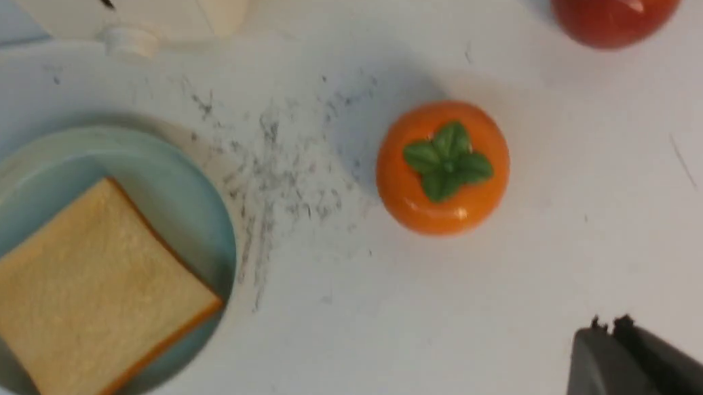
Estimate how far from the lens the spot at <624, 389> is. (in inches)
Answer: approx. 3.4 inches
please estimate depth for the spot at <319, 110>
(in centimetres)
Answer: approx. 44.0 centimetres
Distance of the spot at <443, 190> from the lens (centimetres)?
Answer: approx. 36.4 centimetres
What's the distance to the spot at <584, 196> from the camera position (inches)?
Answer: approx. 16.4 inches
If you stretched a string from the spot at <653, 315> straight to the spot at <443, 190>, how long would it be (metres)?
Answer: approx. 0.169 metres
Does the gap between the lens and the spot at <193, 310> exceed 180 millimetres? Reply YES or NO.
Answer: YES
